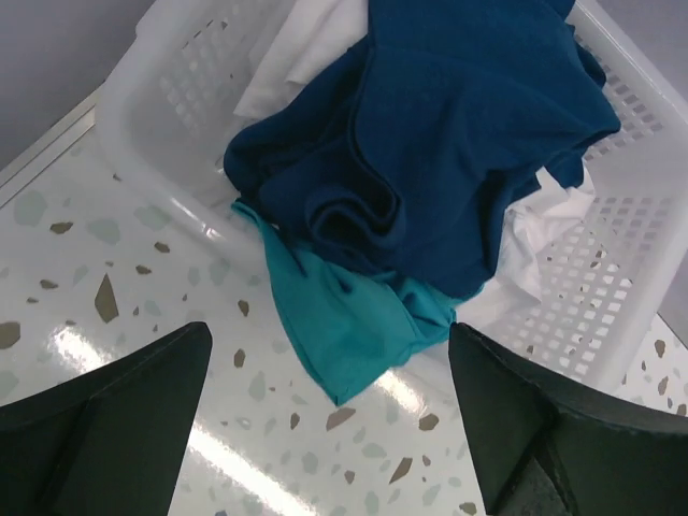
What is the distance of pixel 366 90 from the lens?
19.3 centimetres

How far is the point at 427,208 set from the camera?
0.204 metres

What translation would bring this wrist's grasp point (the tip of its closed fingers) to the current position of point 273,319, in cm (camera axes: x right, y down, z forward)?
(-5.0, 2.0, 17.0)

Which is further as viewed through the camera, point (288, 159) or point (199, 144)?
point (199, 144)

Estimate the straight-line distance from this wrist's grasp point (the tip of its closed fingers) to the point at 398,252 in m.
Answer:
0.072

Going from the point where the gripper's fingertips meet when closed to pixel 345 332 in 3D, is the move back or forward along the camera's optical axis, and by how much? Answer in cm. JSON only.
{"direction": "forward", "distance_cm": 6.4}

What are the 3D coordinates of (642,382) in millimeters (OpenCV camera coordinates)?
(298, 123, 424)

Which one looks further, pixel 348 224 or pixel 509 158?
pixel 509 158

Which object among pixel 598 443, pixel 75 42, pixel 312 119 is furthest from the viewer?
pixel 75 42

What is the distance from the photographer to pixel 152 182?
19.7 centimetres

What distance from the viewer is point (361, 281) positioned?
21.4 cm

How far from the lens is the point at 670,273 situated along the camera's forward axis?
29.1cm

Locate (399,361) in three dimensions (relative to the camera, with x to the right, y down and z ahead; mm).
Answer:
(25, 53, 221)

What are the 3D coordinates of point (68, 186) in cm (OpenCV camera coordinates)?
(-19.0, -5.0, 27.9)

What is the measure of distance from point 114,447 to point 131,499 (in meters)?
0.016

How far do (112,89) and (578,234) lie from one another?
33.4cm

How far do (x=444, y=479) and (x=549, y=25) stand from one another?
1.139 feet

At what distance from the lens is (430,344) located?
23.9cm

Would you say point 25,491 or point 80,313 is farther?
point 80,313

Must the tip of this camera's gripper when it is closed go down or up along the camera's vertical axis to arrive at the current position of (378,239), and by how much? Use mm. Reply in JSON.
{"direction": "up", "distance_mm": 34}

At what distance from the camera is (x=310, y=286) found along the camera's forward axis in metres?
0.211

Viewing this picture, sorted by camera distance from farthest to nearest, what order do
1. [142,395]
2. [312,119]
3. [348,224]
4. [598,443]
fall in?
[312,119] → [348,224] → [142,395] → [598,443]

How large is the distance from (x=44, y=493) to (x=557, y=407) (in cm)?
8.7

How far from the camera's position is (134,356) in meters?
0.107

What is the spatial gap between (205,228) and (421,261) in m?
0.110

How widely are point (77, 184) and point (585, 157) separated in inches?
15.51

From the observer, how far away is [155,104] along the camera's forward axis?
216mm
